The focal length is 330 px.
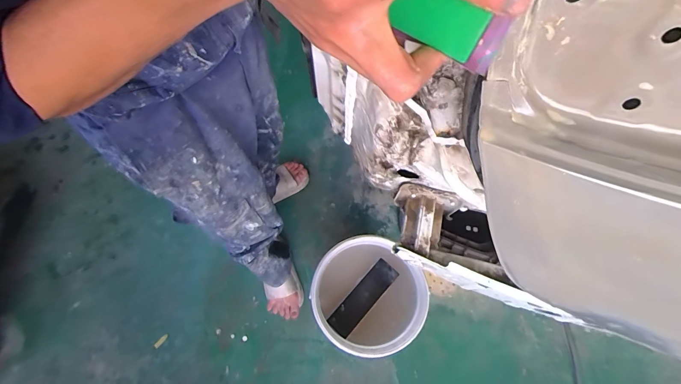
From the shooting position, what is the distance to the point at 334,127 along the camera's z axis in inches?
29.50

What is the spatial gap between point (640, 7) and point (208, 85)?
0.454m

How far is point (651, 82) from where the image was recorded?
7.65 inches

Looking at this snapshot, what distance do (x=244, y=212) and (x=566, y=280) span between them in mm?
519

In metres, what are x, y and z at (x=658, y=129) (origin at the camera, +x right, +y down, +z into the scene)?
(0.201, -0.039, 0.208)

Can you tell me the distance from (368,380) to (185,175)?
880 mm

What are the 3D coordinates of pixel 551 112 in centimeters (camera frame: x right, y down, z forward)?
(14.3, -5.4, 22.4)

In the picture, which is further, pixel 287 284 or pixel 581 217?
pixel 287 284

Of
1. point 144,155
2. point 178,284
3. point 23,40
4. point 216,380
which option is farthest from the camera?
point 178,284

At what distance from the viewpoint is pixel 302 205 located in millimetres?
1201

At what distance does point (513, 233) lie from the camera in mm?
256

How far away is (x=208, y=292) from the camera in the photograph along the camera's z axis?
1176mm

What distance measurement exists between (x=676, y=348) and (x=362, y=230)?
924 mm

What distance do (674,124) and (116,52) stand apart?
1.178 ft

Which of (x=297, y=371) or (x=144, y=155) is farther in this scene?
(x=297, y=371)

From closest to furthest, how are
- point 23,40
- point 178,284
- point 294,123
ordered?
point 23,40
point 178,284
point 294,123

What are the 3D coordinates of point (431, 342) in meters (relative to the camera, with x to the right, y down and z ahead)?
(0.304, 0.499, 1.096)

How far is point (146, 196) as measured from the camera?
1304 mm

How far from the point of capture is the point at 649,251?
0.705 feet

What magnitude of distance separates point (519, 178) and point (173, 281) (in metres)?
1.175

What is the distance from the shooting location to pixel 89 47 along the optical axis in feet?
0.702

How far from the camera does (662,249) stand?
0.689ft

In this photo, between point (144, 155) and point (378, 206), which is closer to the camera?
point (144, 155)
